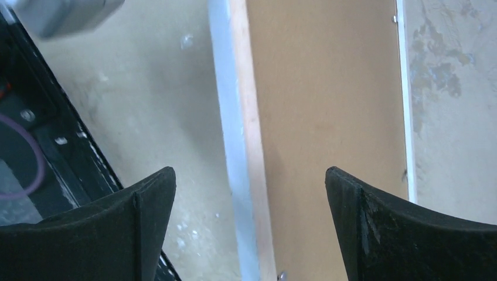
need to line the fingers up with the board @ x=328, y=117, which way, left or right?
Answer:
right
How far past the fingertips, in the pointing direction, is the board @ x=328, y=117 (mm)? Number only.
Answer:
72
